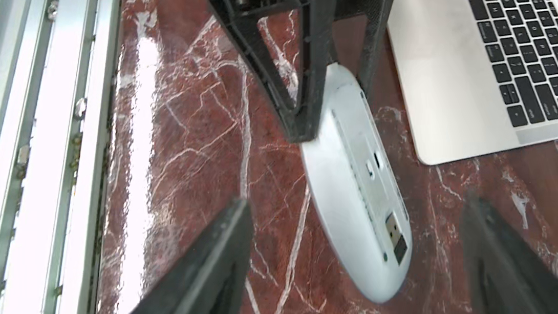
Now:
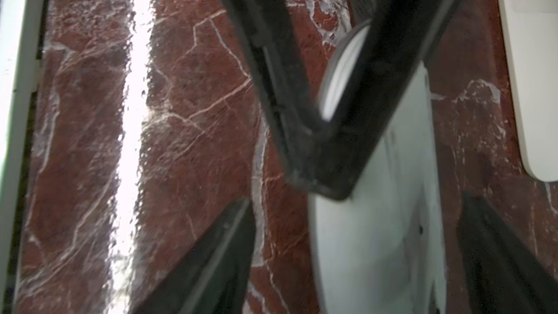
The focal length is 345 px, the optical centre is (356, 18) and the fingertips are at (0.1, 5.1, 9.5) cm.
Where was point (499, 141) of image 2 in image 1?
[402, 144]
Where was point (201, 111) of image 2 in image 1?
[207, 145]
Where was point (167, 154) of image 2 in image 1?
[187, 174]
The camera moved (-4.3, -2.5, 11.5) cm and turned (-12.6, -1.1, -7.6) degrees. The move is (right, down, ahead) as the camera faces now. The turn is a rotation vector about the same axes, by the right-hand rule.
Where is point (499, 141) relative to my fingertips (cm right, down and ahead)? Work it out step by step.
Match in image 1: (402, 144)
Lens distortion: small
Without the rotation = (402, 144) rotated by (12.6, 1.1, 7.6) degrees = (395, 69)
Parallax in x = 395 - 499 = -104 px
Pixels from centre = 395 - 356 = 39 px
Depth = (focal length · move right - pixels from centre · move ahead) / parallax = (345 · (-4.3) - 39 · 11.5) / (-104) = (-1483.5 - 448.5) / (-104) = -1932 / (-104) = 18.6 cm
Right of the camera ≈ 7.7 cm
Down from the camera ≈ 6.2 cm
From the fingertips = (right, down, depth) - fingertips = (7.7, 6.2, 18.6) - (0.1, 5.1, 9.5) = (7.6, 1.1, 9.1) cm
Would the fingertips close on that exact spot? no
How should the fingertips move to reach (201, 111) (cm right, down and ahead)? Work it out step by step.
Match in image 1: (207, 145)
Lens distortion: small, but non-square pixels can throw off triangulation
Depth by eye ≈ 16.0 cm
Right of the camera ≈ -7.2 cm
Down from the camera ≈ 4.1 cm
From the fingertips = (right, down, depth) - fingertips = (-7.2, 4.1, 16.0) - (0.1, 5.1, 9.5) = (-7.3, -1.0, 6.5) cm
Would the fingertips close on that exact spot? no
